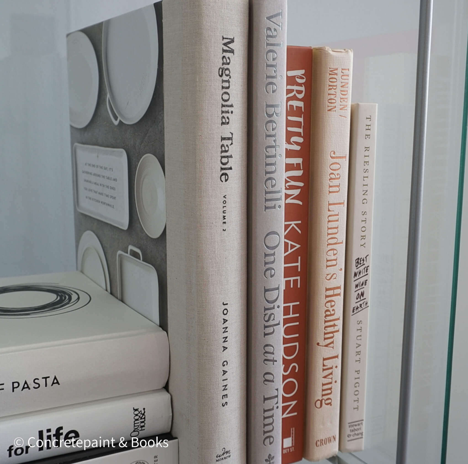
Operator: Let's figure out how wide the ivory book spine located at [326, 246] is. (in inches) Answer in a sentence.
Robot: My estimate is 0.8 in.
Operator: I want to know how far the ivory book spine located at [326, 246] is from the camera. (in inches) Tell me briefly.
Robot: Estimated at 19.8 in.
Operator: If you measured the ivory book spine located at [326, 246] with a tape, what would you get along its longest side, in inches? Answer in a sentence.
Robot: That's around 9.4 in.
